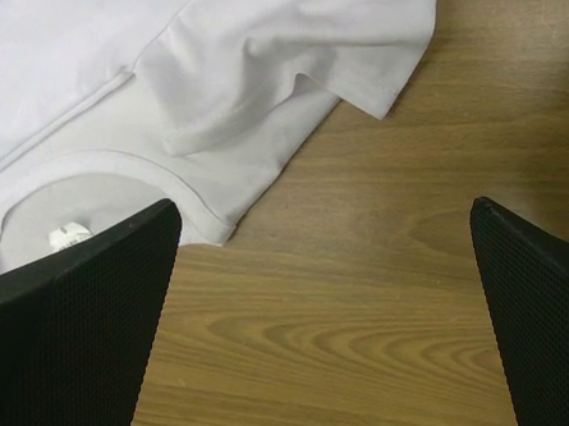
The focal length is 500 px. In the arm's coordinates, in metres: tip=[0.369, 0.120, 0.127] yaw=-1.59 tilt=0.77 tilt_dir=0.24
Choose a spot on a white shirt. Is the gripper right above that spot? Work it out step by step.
White shirt: at (132, 51)
Where the gripper would land: (382, 153)
Offset right in the picture: about -0.140 m
Offset up in the picture: about 0.054 m
Picture right, in the arm's axes = (cos(yaw), sin(yaw)) = (cos(-1.59), sin(-1.59)) = (-0.019, -1.000)
Picture up, in the arm's axes = (-sin(yaw), cos(yaw)) = (1.000, -0.019)
Move = offset right * picture right + offset up * picture up = -0.140 * (-0.019, -1.000) + 0.054 * (1.000, -0.019) = (0.057, 0.139) m
Goal = tip + move = (0.369, 0.120) + (0.057, 0.139) = (0.426, 0.259) m
Length of the move = sqrt(0.057^2 + 0.139^2) = 0.150 m
Lined up (within 0.02 m)? 0.150 >= 0.02, so no
